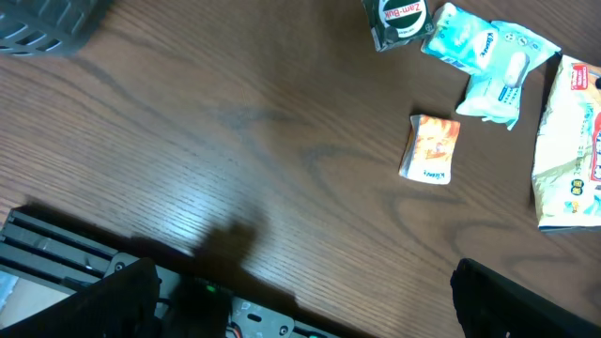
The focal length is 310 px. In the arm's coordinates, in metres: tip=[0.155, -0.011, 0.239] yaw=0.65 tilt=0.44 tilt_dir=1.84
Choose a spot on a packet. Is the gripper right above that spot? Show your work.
Packet: pixel (522, 51)
Going straight down, the gripper lands at: (263, 187)
Gap right in the picture ≈ 0.294 m
Gap up in the picture ≈ 0.161 m
Picture right, in the arm's axes = (cos(yaw), sin(yaw)) = (cos(0.65), sin(0.65)) = (0.796, 0.605)
Picture up, in the arm's axes = (-sin(yaw), cos(yaw)) = (-0.605, 0.796)
Move = gap right × picture right + gap up × picture up = 0.294 × (0.796, 0.605) + 0.161 × (-0.605, 0.796) = (0.137, 0.306) m
Target = tip + move = (0.155, -0.011) + (0.137, 0.306) = (0.292, 0.295) m
Length of the move = √(0.137² + 0.306²) = 0.335 m
Lined up (within 0.02 m)? 0.335 ≥ 0.02, so no
